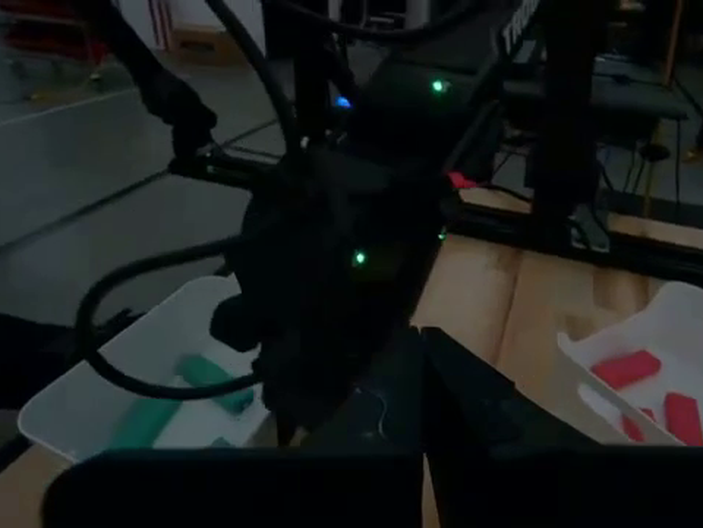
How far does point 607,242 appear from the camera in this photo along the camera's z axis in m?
0.633

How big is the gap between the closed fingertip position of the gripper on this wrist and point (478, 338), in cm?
41.7

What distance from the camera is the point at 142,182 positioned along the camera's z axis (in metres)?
2.902

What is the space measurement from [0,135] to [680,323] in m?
4.283

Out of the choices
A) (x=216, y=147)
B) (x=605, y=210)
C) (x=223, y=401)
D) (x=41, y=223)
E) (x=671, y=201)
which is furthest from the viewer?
(x=671, y=201)

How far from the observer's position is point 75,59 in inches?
182.98

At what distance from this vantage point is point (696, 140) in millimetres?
3551

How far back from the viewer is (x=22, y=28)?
4.567 m

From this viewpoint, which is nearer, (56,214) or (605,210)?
(605,210)

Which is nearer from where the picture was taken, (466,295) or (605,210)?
(466,295)

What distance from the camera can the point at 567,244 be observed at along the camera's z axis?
63.6 cm

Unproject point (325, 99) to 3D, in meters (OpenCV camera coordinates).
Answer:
(-0.036, -0.235, 0.680)

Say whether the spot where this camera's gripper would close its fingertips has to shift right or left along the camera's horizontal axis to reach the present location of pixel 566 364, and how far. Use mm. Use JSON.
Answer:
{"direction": "right", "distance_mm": 158}

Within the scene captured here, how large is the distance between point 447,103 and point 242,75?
541.4cm

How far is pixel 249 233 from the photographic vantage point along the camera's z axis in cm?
22.2

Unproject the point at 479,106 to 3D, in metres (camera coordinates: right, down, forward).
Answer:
(0.069, -0.084, 0.250)

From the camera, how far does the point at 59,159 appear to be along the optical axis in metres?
3.167

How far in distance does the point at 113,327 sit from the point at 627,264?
616 millimetres

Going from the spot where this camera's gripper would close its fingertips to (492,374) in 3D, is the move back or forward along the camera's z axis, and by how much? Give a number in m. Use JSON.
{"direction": "back", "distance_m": 0.029}

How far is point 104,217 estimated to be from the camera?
8.287 ft

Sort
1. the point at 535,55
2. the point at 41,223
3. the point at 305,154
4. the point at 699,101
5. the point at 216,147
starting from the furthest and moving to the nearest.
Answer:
the point at 699,101 → the point at 41,223 → the point at 535,55 → the point at 216,147 → the point at 305,154

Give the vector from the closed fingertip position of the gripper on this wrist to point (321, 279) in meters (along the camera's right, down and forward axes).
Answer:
(-0.029, -0.012, 0.102)

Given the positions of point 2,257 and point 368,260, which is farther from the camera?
point 2,257

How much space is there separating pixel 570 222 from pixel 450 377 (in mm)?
643

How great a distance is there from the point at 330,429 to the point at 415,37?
266 millimetres

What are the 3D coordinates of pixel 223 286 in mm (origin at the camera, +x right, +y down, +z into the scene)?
(-119, 21, 447)

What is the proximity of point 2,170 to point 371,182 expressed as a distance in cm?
353.6
